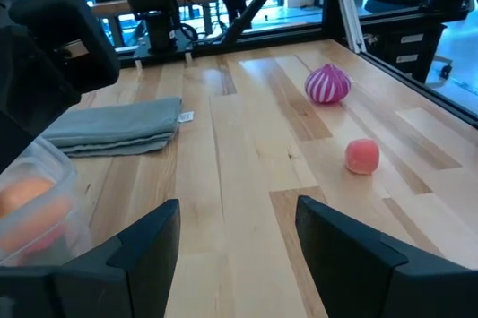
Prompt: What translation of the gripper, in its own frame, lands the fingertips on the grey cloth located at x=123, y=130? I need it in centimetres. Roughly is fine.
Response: 12 centimeters to the left, 4 centimeters down, 27 centimeters forward

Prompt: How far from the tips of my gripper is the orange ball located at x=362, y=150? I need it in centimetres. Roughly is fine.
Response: 20 centimeters

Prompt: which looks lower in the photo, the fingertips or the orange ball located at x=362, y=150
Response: The fingertips

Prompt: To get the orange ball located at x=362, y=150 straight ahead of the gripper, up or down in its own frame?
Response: Down

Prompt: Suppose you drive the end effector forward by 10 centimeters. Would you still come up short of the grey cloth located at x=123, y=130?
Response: Yes

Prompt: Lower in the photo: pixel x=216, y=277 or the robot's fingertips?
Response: Pixel x=216, y=277

